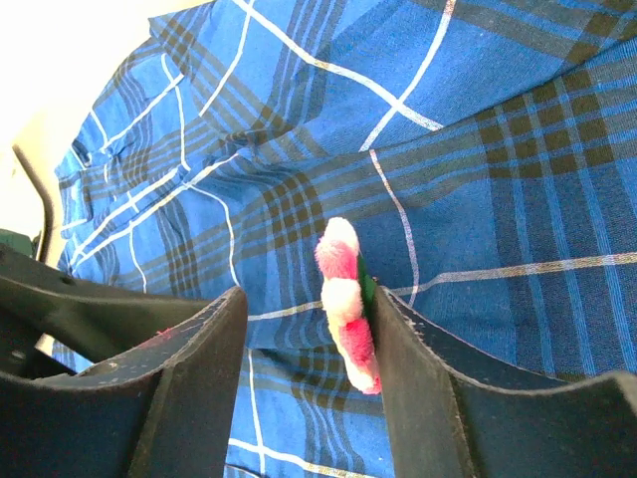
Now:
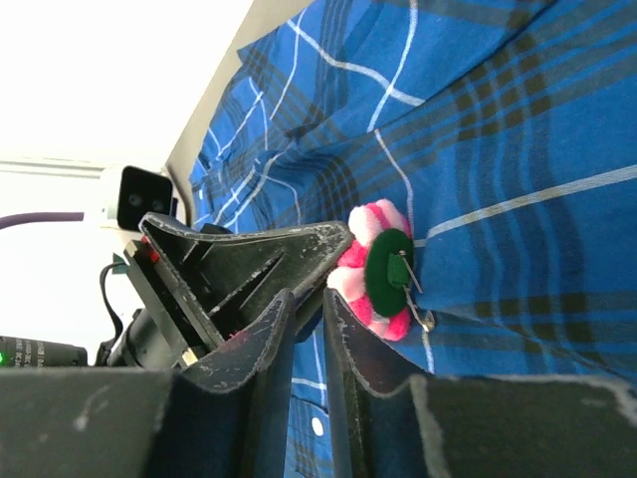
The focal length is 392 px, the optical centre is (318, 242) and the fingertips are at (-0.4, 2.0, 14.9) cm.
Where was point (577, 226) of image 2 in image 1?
out of view
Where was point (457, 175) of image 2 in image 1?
[495, 218]
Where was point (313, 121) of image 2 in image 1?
[268, 127]
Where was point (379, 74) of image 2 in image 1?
[377, 84]
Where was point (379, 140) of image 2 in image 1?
[375, 163]
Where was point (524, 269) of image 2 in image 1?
[584, 338]
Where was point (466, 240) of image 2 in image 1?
[504, 295]
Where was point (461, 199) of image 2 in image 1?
[503, 248]
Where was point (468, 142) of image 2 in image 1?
[504, 182]
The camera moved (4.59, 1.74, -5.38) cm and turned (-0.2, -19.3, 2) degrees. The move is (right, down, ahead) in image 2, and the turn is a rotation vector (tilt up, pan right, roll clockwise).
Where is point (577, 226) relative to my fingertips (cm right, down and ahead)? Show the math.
Same point in image 1: out of view, so can't triangulate
Estimated depth ≈ 13.0 cm
Right of the camera = (x - centre x) × depth / focal length = (577 - 318) × 13.0 / 392 = 8.6 cm
Down from the camera = (y - centre y) × depth / focal length = (226 - 242) × 13.0 / 392 = -0.5 cm
Offset = (right, down, depth) - fingertips = (8.6, -0.5, 13.0) - (-0.4, 2.0, 14.9) = (9.0, -2.5, -1.9) cm
If I closed now, would that point be between the fingertips? no
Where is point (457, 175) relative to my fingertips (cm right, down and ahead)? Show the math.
Same point in image 1: (495, 218)
Lens distortion: small
Without the rotation = (495, 218) rotated by (0.2, 19.3, -2) degrees = (690, 200)
Shift in x = 690 - 457 = 233 px
Pixels from centre = 690 - 318 = 372 px
Depth = (focal length × move right - pixels from centre × move ahead) / shift = (392 × 4.59 - 372 × (-5.38)) / 233 = (1799.28 - (-2001.36)) / 233 = 3800.64 / 233 = 16.3 cm
Right of the camera = (x - centre x) × depth / focal length = (457 - 318) × 16.3 / 392 = 5.8 cm
Down from the camera = (y - centre y) × depth / focal length = (175 - 242) × 16.3 / 392 = -2.8 cm
Offset = (right, down, depth) - fingertips = (5.8, -2.8, 16.3) - (-0.4, 2.0, 14.9) = (6.2, -4.8, 1.4) cm
If I closed now, would that point be between the fingertips? no
